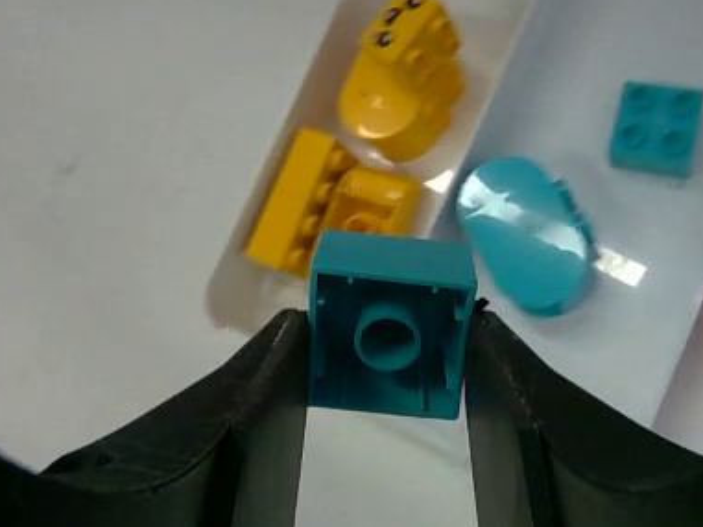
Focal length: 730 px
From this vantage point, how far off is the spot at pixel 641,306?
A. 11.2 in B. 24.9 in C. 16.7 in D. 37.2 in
A. 11.2 in
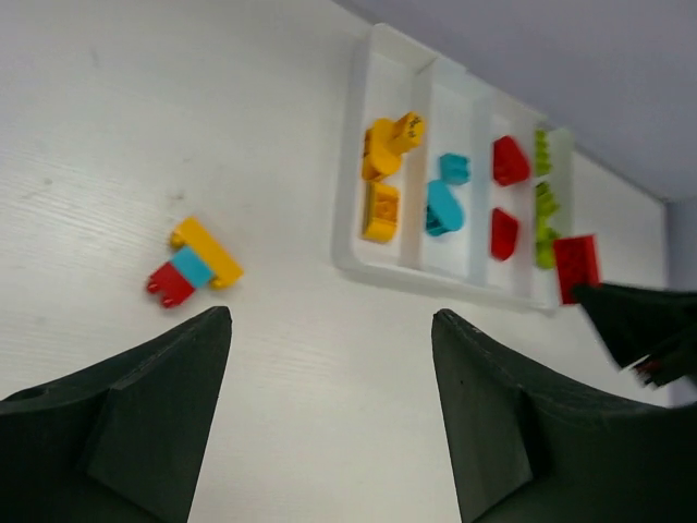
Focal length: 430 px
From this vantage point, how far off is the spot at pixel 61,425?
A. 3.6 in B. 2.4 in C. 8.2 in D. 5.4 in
B. 2.4 in
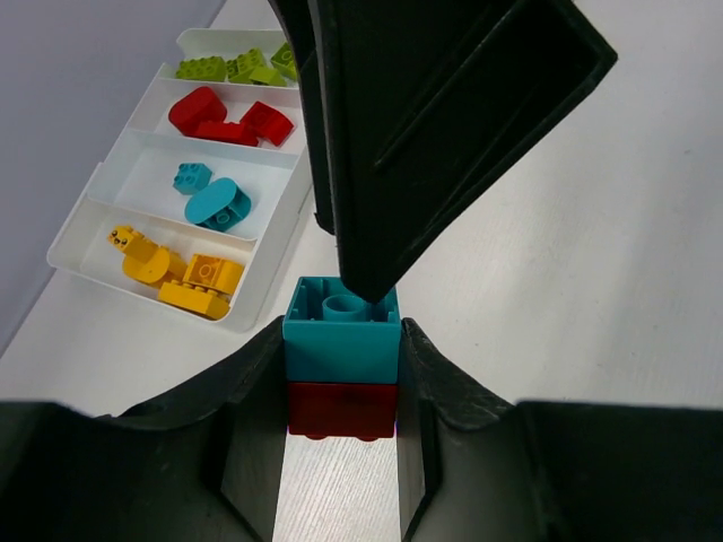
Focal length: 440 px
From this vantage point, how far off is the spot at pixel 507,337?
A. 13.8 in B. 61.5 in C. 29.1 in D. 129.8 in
A. 13.8 in
